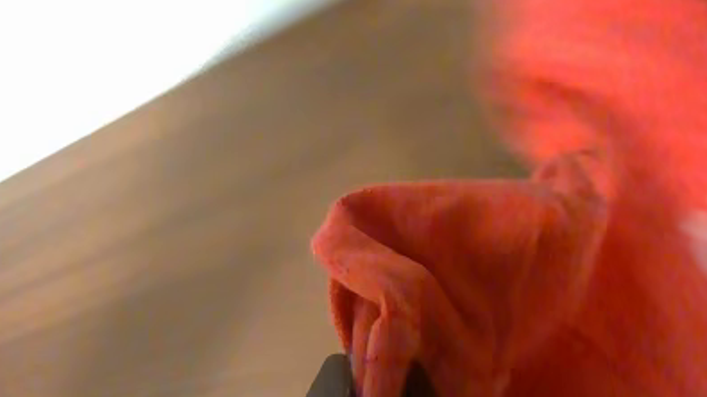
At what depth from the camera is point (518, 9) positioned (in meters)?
0.300

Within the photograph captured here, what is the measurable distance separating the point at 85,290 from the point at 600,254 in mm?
363

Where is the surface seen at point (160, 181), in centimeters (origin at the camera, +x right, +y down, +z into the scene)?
(-13.7, -1.2, 41.6)

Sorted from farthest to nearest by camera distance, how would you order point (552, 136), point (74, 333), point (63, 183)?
point (63, 183)
point (74, 333)
point (552, 136)

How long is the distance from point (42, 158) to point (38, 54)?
0.130m

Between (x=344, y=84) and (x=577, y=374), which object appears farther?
(x=344, y=84)

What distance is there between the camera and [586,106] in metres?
0.261

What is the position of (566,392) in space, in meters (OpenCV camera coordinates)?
(0.085, 0.078, 0.232)

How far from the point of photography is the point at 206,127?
0.402 metres

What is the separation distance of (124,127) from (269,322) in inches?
8.03

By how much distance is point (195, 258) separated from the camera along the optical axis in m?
0.386

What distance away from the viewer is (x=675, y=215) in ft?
0.749

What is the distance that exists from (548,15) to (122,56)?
29.2 centimetres

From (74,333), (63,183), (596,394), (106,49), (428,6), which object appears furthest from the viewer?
(63,183)

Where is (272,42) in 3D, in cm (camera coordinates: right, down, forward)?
(-5.3, -10.5, 38.5)

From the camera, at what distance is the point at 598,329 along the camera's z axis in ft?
0.752

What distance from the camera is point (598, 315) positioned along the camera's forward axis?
230mm

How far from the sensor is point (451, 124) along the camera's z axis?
30.9cm

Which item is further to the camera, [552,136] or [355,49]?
[355,49]

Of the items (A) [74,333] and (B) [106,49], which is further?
(A) [74,333]

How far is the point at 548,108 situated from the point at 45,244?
399 mm

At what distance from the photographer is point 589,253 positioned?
23.2cm

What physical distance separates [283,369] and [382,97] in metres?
0.166
